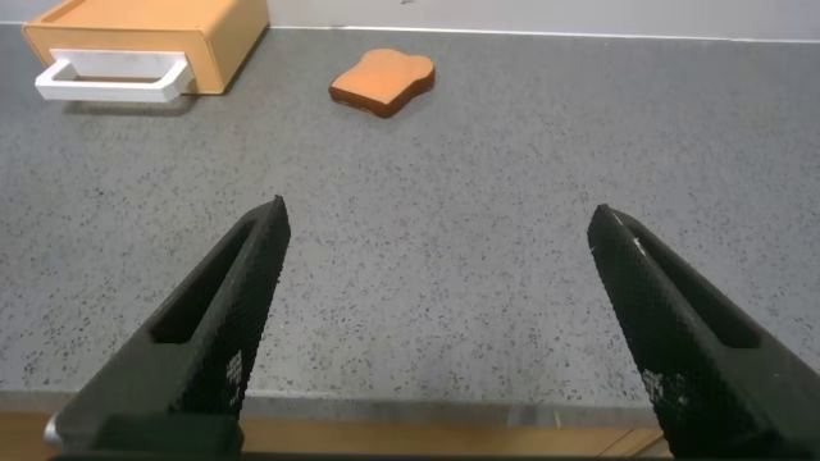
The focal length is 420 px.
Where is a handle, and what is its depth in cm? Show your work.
Location: (90, 63)
Edges: (40, 74), (192, 77)
Size in the image = sqrt((192 - 40)**2 + (77 - 74)**2) = 152 px
Actual size ~ 15.3 cm
Distance = focal length * actual size / size in the image = 420 * 15.3 / 152 = 42.3 cm
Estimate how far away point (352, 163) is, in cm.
40.7
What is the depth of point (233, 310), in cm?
8.5
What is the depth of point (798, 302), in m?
0.303
